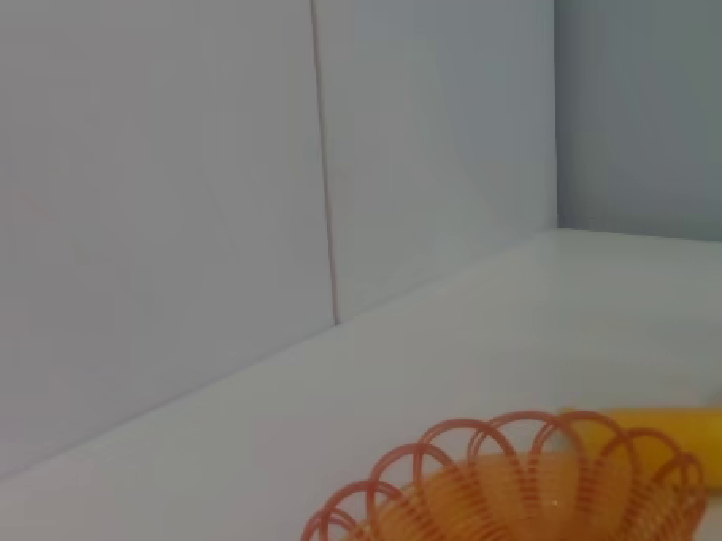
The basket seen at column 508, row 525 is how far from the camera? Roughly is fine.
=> 391mm.
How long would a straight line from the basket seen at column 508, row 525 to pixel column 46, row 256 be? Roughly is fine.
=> 275mm.
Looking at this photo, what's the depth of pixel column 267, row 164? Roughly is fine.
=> 636mm.
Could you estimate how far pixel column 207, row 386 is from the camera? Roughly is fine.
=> 619mm.
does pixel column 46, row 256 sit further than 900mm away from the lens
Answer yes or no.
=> No.
